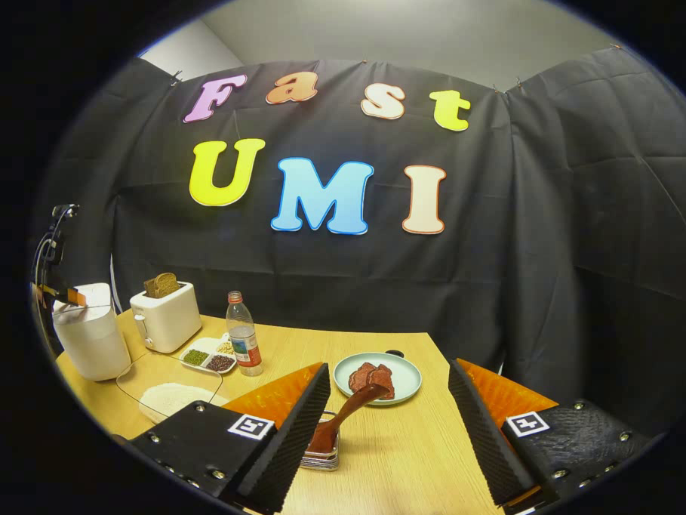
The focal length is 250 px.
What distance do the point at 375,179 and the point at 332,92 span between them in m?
0.514

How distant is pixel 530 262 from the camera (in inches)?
24.66

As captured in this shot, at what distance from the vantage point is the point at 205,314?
35.60 inches

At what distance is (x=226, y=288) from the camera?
886 millimetres

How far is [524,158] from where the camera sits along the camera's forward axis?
68.4cm

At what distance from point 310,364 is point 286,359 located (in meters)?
0.068

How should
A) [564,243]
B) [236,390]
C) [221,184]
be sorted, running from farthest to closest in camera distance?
[221,184], [564,243], [236,390]

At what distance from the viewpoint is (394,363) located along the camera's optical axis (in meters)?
0.535

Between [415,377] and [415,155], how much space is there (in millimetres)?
857

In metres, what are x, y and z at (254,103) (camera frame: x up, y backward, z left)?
(0.745, -0.799, 0.426)

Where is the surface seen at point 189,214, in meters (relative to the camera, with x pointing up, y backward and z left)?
(0.196, -0.841, 0.641)

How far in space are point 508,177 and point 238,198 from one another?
41.63 inches

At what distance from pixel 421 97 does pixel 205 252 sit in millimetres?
1176

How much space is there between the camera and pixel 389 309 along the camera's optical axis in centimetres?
86.8

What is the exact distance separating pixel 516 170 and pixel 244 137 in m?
1.097

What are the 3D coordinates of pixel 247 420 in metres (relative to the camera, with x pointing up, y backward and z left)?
(-0.069, -0.068, 0.041)

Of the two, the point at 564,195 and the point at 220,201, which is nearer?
the point at 564,195

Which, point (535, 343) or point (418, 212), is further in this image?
point (418, 212)

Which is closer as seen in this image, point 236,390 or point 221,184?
point 236,390

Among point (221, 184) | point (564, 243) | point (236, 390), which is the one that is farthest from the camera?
point (221, 184)

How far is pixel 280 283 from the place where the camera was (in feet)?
2.881

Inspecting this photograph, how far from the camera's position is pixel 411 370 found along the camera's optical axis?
0.493 meters

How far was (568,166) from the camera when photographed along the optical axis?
488 mm
